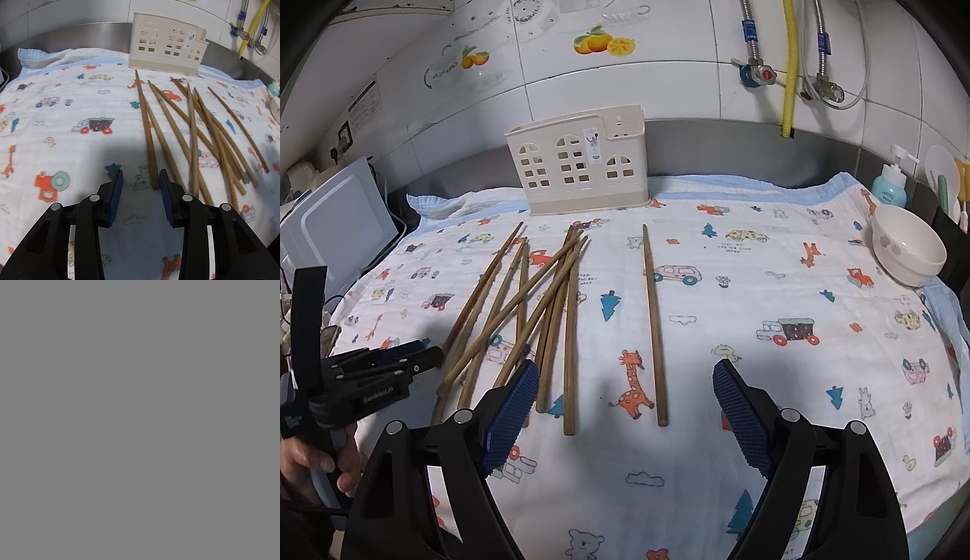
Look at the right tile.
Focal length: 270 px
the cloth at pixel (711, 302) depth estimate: 8.7 inches
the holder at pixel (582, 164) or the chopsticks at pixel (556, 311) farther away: the holder
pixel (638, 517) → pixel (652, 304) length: 6.5 inches
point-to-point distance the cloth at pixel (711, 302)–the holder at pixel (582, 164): 9.8 inches
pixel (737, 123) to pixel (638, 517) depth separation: 9.4 inches
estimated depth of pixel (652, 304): 8.9 inches
